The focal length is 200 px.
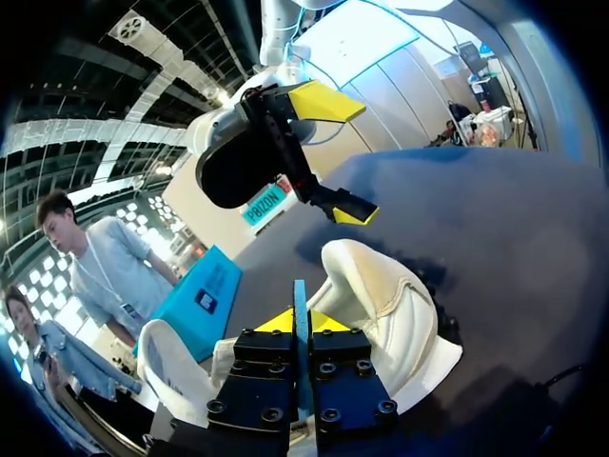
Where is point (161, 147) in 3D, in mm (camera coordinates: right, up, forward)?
(-4777, 2905, 5091)

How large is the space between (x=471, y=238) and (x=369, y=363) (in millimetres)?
182

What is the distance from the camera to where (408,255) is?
21.6 centimetres

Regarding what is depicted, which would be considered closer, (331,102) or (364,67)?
(331,102)

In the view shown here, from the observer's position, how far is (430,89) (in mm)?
1593

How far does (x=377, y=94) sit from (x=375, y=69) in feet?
1.09

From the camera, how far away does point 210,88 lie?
13.791 feet

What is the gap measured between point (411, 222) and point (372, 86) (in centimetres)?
217.4

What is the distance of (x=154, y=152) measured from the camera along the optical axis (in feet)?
16.38

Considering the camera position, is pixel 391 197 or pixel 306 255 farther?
pixel 306 255

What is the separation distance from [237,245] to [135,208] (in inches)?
205.88

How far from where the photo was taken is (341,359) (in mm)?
71

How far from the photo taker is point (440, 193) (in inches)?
9.71

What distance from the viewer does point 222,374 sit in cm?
10.8

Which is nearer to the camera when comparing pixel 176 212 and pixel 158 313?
pixel 158 313

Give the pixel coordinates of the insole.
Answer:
(298, 306)

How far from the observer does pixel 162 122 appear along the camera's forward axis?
4.01 meters

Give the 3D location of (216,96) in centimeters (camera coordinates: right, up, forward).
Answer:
(-258.0, 407.3, 458.2)
